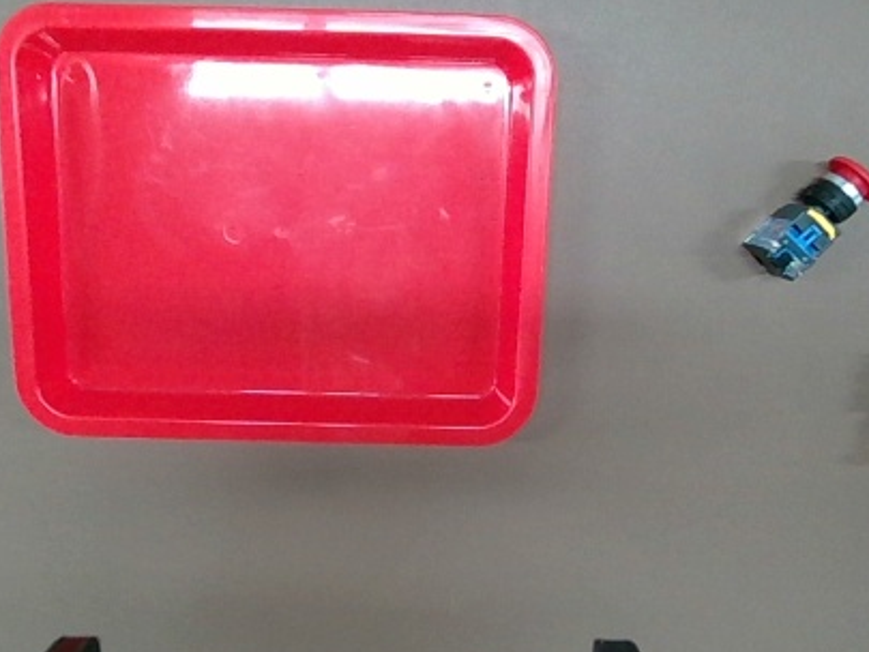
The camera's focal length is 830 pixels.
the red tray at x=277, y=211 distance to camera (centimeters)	53.1
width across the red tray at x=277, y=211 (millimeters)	329
